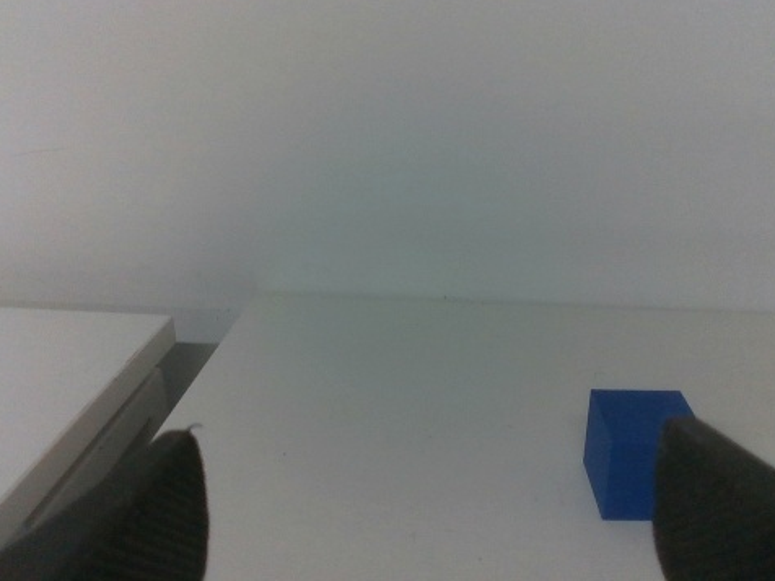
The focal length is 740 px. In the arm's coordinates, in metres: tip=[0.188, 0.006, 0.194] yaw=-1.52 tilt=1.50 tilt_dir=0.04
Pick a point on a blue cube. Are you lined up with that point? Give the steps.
Blue cube: at (627, 415)
Going straight down, the gripper lands: below the image
Error right in the image ≈ 0.122 m
Error up in the image ≈ 0.236 m
Image right, in the arm's axes = (cos(yaw), sin(yaw)) = (cos(-1.52), sin(-1.52)) = (0.051, -0.999)
Image up, in the arm's axes = (-sin(yaw), cos(yaw)) = (0.999, 0.051)
Move = error right × image right + error up × image up = 0.122 × (0.051, -0.999) + 0.236 × (0.999, 0.051) = (0.242, -0.110) m
New position = tip + move = (0.188, 0.006) + (0.242, -0.110) = (0.430, -0.104) m
Length of the move = √(0.242² + (-0.110)²) = 0.266 m
Lined up (within 0.02 m)? 0.266 ≥ 0.02, so no
